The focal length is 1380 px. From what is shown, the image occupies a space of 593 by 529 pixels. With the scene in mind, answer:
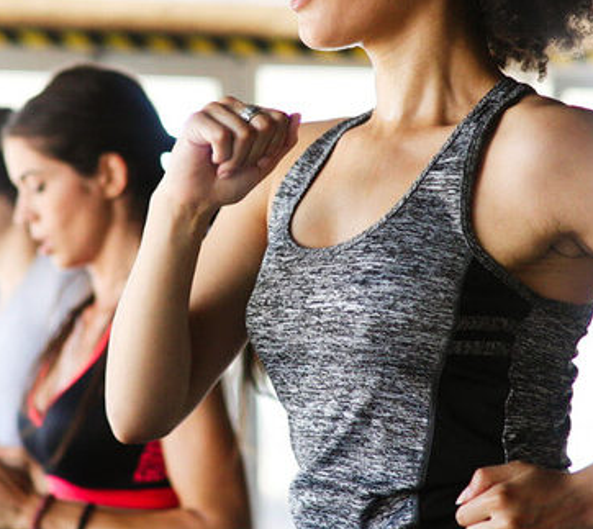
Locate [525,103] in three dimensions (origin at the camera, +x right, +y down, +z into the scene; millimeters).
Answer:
(193, -136, 1172)

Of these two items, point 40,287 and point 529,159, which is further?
point 40,287

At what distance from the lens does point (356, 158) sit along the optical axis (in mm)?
1268

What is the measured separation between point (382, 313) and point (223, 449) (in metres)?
0.92

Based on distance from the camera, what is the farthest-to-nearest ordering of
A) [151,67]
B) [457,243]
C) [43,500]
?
[151,67]
[43,500]
[457,243]

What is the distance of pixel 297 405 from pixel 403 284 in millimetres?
158

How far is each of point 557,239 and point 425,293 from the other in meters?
0.12

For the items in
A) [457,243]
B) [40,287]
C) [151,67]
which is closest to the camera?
[457,243]

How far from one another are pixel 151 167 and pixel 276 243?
45.5 inches

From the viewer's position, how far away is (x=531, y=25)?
52.1 inches

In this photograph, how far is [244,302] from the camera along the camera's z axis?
136cm

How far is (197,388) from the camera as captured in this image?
1.34 metres

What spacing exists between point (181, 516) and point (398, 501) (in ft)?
3.09

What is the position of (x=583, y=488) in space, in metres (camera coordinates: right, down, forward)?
(0.23, 0.18, 1.10)

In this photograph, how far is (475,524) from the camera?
42.4 inches

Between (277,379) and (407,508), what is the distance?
18 cm

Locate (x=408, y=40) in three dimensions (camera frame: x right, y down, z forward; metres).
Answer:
(0.10, -0.21, 1.27)

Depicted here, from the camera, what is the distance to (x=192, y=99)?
7624 millimetres

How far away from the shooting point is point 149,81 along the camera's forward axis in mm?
7456

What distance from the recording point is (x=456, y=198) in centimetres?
113

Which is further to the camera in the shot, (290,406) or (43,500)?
(43,500)

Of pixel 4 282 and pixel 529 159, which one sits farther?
pixel 4 282

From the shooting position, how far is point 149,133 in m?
2.38
